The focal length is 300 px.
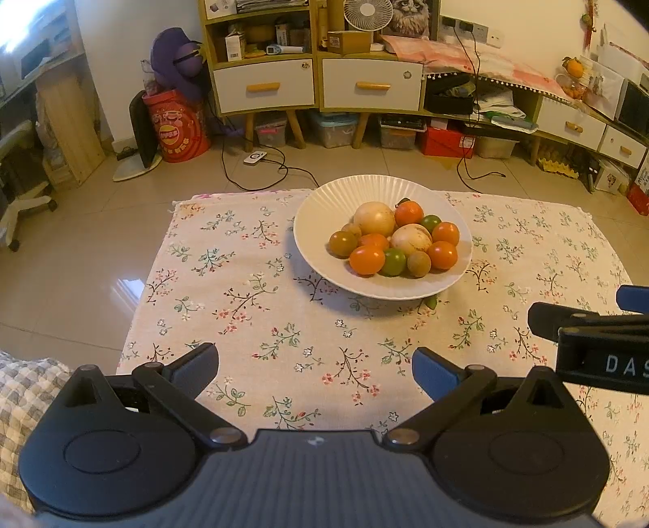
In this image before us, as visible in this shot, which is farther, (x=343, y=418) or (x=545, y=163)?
(x=545, y=163)

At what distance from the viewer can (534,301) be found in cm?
29.9

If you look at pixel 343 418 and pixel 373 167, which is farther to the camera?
pixel 373 167

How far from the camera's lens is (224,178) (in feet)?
3.462

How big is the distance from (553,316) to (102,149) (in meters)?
1.989

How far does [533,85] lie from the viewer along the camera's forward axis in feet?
2.532

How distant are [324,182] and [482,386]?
995mm

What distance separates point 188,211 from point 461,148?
1110mm

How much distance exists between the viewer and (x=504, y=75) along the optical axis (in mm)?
782

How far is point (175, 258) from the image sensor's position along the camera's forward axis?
1.208 ft

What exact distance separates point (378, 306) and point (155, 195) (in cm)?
107.4

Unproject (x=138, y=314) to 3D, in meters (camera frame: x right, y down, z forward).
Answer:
(-0.211, 0.043, 0.315)

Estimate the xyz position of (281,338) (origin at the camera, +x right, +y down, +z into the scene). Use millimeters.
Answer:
(-34, 60, 298)

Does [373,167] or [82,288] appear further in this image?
[373,167]

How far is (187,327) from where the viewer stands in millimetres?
305

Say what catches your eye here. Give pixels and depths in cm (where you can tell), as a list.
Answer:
- floral tablecloth [252, 309]: 32.0 cm
- green leaf [431, 301]
- white ribbed plate [325, 211]: 37.1 cm

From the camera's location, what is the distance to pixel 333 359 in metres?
0.283

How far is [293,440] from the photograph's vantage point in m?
0.060
